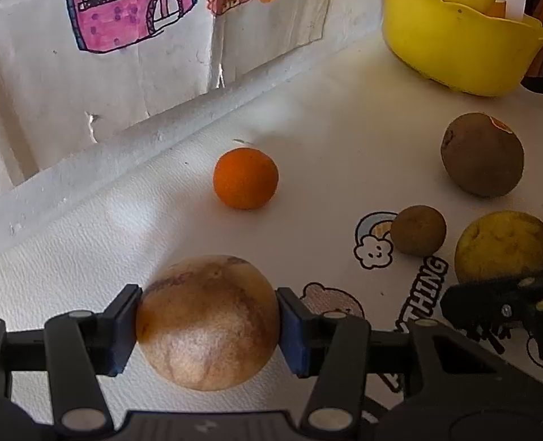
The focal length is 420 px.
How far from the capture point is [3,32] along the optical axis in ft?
0.388

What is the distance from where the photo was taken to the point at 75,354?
0.255 feet

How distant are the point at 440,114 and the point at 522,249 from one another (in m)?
0.219

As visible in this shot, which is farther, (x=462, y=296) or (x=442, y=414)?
(x=462, y=296)

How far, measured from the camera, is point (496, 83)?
36.7cm

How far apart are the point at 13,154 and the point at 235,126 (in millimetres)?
162

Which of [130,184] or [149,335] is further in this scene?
[130,184]

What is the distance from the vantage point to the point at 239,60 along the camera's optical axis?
0.253 m

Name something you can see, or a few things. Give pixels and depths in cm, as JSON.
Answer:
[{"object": "round tan mottled fruit", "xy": [208, 322], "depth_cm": 12.1}]

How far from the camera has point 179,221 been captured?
0.667 ft

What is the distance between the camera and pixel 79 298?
15.9cm

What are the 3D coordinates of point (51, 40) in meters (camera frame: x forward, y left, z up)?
(0.138, 0.085, 0.071)

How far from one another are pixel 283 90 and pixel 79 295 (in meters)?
0.229

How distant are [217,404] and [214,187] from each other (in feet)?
0.365

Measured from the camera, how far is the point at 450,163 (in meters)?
0.256

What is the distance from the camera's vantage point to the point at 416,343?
0.091 metres

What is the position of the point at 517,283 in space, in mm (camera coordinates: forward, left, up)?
(144, -97, -25)

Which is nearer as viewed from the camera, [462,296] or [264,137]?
[462,296]
